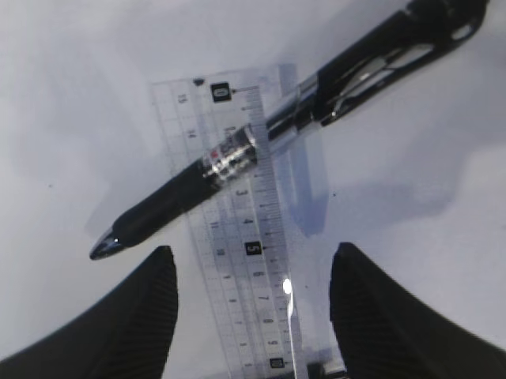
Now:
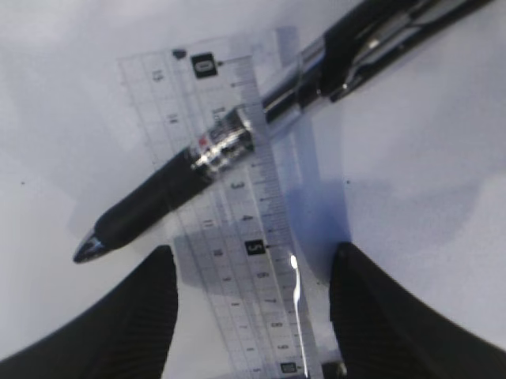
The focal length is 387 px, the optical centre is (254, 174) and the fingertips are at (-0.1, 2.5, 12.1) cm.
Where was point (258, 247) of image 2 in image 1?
[256, 248]
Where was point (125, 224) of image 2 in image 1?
[141, 223]
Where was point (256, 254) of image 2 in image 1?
[254, 254]
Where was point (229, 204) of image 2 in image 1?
[233, 208]
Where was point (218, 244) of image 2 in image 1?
[221, 244]
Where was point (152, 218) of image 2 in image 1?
[164, 219]
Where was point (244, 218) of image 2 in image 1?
[246, 221]
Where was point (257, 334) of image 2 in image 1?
[250, 329]
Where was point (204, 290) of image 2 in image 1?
[205, 288]
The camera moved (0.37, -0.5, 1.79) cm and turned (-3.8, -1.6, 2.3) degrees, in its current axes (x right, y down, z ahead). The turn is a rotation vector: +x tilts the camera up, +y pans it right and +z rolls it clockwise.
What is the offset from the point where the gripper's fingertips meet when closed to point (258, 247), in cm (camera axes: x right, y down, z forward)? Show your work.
Same point in image 1: (256, 248)
Lens distortion: small
With the camera's turn undone = (256, 248) rotated by (3.8, 1.6, -2.3) degrees = (269, 221)
Shift in y = 221 − 247 = -26 px
Pixels from centre = 221 − 174 = 47 px
Depth = (focal length × move down − pixels from centre × move ahead) / shift = (387 × (-0.5) − 47 × 1.79) / (-26) = (-193.5 − 84.13) / (-26) = -277.63 / (-26) = 10.7 cm
Right of the camera = (x − centre x) × depth / focal length = (258 − 254) × 10.7 / 387 = 0.1 cm
Down from the camera = (y − centre y) × depth / focal length = (247 − 174) × 10.7 / 387 = 2.0 cm
Offset = (right, down, depth) − fingertips = (0.1, 2.0, 10.7) − (-0.1, 2.5, 12.1) = (0.2, -0.5, -1.4) cm
Between the fingers? maybe
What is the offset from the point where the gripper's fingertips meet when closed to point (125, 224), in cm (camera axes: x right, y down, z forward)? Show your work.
Same point in image 1: (141, 223)
Lens distortion: small
With the camera's turn undone = (141, 223) rotated by (3.8, 1.6, -2.3) degrees = (155, 201)
Shift in x = 155 − 125 = 30 px
Pixels from centre = 155 − 254 = -99 px
Depth = (focal length × move right − pixels from centre × move ahead) / shift = (387 × 0.37 − (-99) × 1.79) / 30 = (143.19 − (-177.21)) / 30 = 320.4 / 30 = 10.7 cm
Right of the camera = (x − centre x) × depth / focal length = (125 − 254) × 10.7 / 387 = -3.6 cm
Down from the camera = (y − centre y) × depth / focal length = (224 − 174) × 10.7 / 387 = 1.4 cm
Offset = (right, down, depth) − fingertips = (-3.6, 1.4, 10.7) − (-0.1, 2.5, 12.1) = (-3.5, -1.1, -1.4) cm
Between the fingers? maybe
